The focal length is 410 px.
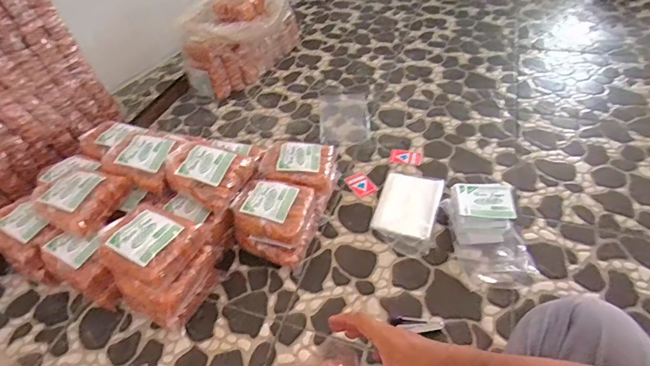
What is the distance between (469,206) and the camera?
34.44 inches

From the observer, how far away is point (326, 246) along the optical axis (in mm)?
898

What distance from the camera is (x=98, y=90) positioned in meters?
1.153

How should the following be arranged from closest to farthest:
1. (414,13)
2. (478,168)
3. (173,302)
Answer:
1. (173,302)
2. (478,168)
3. (414,13)

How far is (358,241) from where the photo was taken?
901 mm

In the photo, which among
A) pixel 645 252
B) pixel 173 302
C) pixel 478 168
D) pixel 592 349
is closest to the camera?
pixel 592 349

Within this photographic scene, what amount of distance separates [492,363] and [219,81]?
3.682 ft

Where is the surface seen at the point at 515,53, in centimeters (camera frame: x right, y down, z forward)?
(65.8, -44.5, 141.2)

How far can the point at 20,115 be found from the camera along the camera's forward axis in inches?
39.83

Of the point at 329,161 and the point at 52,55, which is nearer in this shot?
the point at 329,161

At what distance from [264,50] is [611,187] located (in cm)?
106.3

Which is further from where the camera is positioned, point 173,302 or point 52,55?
point 52,55

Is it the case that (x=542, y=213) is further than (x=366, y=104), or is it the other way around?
(x=366, y=104)

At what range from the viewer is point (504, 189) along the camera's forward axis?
91.1 centimetres

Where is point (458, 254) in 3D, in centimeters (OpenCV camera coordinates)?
(27.2, 14.7, 83.7)

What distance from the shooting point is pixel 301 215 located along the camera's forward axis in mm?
818

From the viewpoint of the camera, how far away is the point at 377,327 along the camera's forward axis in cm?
52.5

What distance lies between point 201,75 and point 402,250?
32.22 inches

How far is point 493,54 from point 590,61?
0.295m

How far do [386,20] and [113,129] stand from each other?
111.5 centimetres

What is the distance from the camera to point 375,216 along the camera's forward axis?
37.89 inches

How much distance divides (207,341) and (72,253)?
0.297 meters

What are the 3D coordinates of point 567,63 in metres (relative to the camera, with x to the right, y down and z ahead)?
(0.796, -0.392, 1.347)
